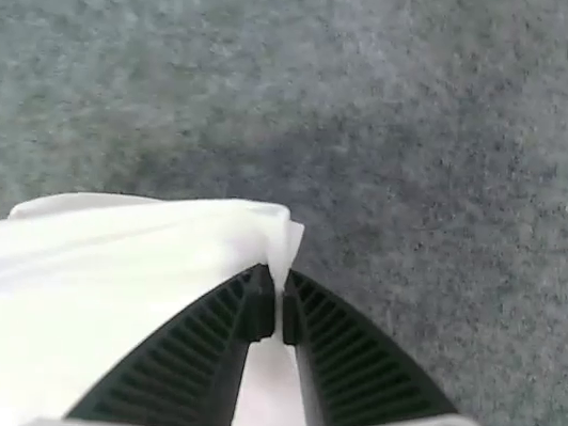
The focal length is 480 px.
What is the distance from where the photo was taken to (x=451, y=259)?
224 millimetres

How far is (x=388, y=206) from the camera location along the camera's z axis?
0.222 metres

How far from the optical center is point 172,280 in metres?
0.165

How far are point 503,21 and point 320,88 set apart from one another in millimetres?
96

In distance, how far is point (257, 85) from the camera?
21.8 centimetres

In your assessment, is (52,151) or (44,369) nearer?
(44,369)

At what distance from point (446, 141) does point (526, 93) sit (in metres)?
0.048

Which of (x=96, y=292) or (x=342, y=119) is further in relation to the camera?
(x=342, y=119)

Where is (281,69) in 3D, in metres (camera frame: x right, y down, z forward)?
(-0.001, -0.065, 0.219)

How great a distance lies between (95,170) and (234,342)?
0.135 m

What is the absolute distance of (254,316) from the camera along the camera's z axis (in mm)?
121

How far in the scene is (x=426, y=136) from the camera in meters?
0.224

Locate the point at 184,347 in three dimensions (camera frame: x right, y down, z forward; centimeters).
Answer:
(-2.0, 2.8, 10.1)

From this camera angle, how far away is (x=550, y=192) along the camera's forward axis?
229 mm

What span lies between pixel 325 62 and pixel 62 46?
11.5 centimetres

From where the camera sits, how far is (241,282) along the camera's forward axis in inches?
5.00

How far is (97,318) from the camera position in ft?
0.561

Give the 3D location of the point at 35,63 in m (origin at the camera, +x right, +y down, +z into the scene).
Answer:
(-0.106, -0.064, 0.211)

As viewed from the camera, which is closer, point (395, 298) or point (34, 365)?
point (34, 365)

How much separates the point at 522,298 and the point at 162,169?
179 mm

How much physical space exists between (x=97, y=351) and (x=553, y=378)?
0.673 ft
